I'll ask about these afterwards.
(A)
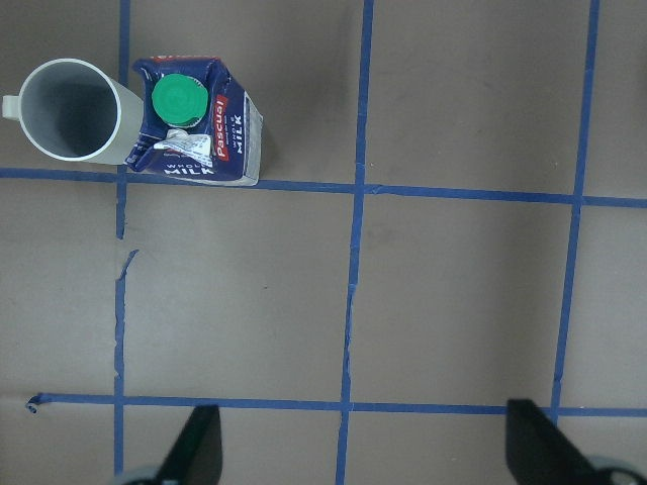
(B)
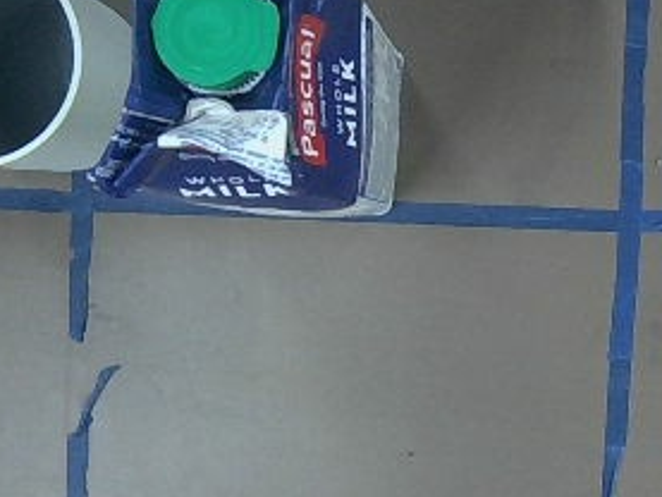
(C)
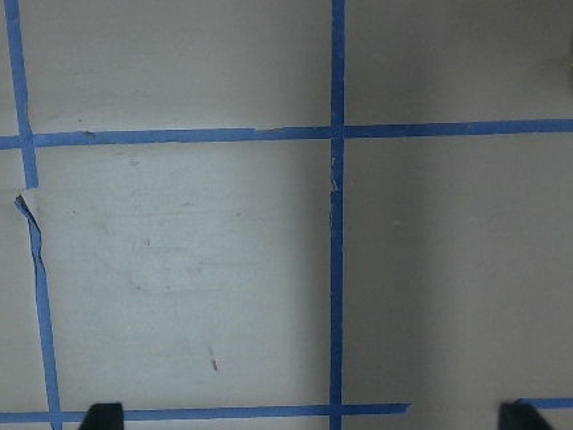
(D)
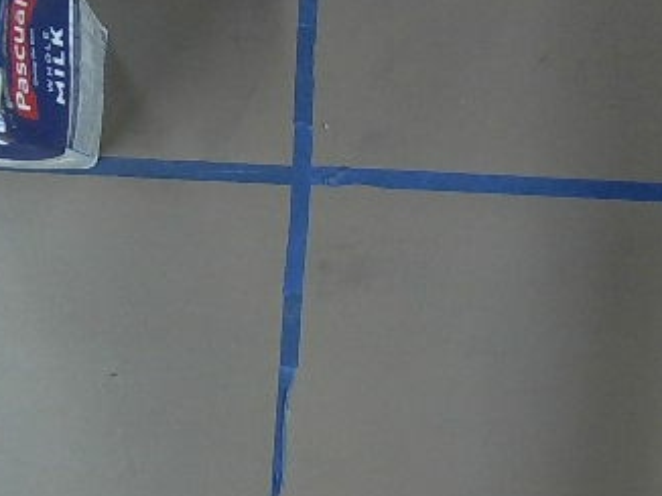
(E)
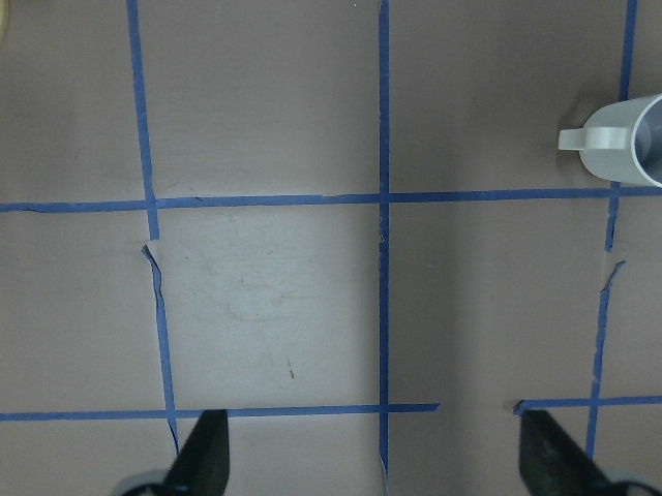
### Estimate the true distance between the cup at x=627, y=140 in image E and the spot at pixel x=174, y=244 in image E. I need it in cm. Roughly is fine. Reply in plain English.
They're about 43 centimetres apart.

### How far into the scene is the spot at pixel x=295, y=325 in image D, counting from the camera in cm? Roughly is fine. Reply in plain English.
It's 51 centimetres away.

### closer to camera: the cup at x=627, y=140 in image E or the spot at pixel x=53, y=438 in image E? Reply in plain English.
It's the cup at x=627, y=140 in image E.

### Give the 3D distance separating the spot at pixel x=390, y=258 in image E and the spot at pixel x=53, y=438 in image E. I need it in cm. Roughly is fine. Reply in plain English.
My estimate is 44 centimetres.

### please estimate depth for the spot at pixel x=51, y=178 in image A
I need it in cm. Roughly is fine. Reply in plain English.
The depth is 48 centimetres.

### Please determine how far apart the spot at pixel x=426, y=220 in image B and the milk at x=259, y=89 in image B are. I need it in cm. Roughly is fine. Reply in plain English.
Estimated: 20 centimetres.

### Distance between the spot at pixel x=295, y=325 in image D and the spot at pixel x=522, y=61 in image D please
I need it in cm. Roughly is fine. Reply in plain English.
About 18 centimetres, straight-line.

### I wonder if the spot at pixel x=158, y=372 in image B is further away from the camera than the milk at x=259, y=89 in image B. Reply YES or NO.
YES

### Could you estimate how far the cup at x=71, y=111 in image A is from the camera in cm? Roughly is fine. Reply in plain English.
It's roughly 46 centimetres from the lens.

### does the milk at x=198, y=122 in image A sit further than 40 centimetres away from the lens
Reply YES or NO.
NO

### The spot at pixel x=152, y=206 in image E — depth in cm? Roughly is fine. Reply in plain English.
The depth is 50 centimetres.

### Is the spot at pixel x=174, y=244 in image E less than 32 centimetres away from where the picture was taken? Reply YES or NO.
NO

